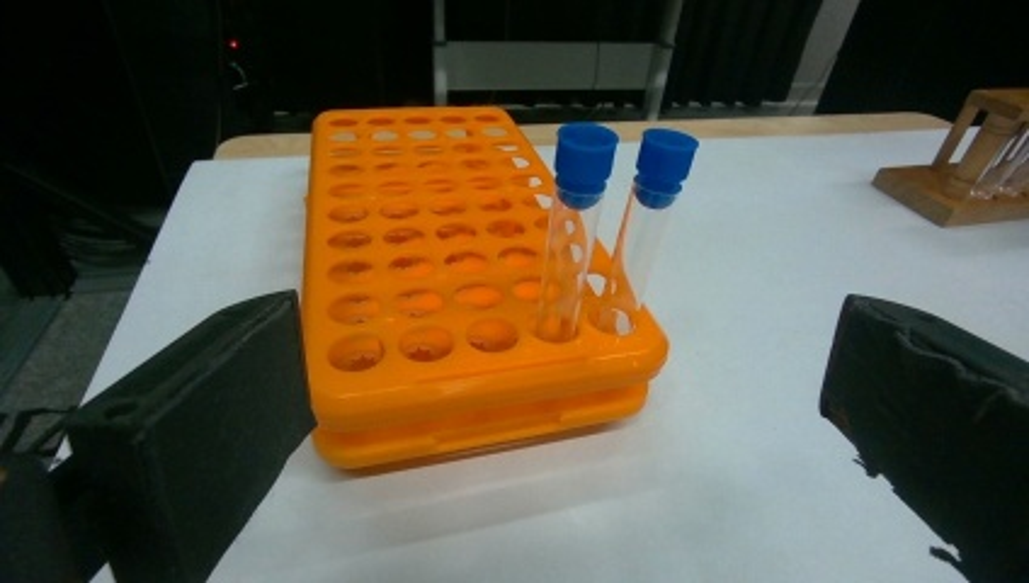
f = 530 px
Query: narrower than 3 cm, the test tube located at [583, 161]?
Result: Yes.
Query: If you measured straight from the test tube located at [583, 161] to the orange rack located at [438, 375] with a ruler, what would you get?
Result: 7.9 cm.
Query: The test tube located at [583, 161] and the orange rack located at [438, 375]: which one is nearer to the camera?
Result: The test tube.
